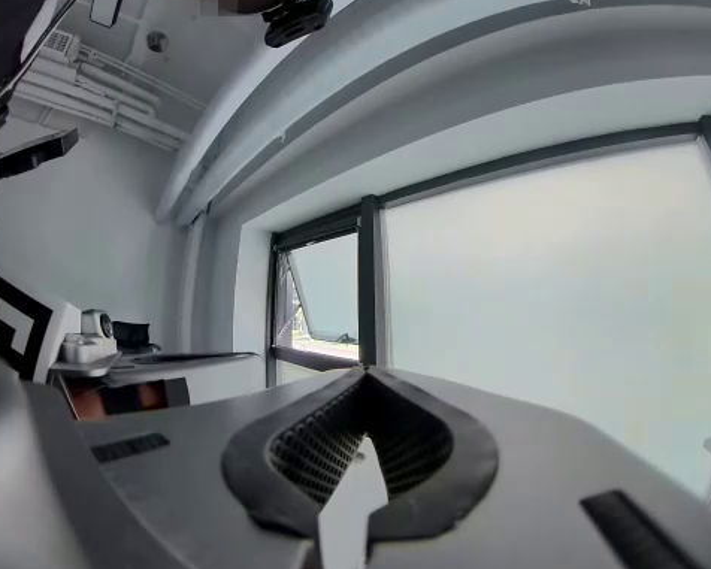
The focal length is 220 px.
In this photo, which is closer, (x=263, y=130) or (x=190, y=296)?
(x=263, y=130)

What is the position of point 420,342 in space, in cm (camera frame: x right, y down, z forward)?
(28.8, 26.6, 98.9)

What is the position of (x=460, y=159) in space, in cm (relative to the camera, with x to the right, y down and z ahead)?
(41.3, -48.3, 74.3)

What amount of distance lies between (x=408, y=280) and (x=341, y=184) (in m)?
0.544

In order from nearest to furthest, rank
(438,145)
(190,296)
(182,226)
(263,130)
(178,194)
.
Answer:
(438,145)
(263,130)
(178,194)
(190,296)
(182,226)

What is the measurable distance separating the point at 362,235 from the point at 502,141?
747 mm

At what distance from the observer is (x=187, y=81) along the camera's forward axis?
136.4 centimetres

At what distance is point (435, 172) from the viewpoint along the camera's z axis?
2.793ft

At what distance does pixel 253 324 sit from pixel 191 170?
1.069 metres

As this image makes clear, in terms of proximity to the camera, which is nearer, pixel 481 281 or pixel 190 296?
pixel 481 281

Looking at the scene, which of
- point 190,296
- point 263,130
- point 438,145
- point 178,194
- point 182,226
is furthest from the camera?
point 182,226

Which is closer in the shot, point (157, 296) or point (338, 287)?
point (338, 287)

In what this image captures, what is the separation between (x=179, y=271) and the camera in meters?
1.955

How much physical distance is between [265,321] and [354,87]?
1.509 m

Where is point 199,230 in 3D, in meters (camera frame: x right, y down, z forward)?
(-1.380, -0.436, 1.740)

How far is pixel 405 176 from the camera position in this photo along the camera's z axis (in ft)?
2.956

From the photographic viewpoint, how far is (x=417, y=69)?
22.37 inches

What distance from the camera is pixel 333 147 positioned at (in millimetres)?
920

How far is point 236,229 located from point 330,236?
76.7 centimetres

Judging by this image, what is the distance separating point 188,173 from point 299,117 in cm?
88.8

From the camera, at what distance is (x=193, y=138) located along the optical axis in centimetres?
84.4

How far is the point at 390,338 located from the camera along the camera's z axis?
3.503ft

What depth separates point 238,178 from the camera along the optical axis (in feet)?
4.391
